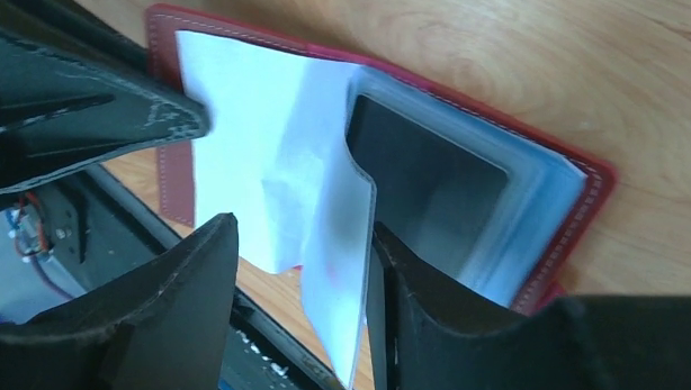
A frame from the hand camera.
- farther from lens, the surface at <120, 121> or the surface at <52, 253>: the surface at <52, 253>
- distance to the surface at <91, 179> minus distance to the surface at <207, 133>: 14.8 cm
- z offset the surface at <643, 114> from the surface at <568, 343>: 8.9 cm
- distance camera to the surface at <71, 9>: 15.9 cm
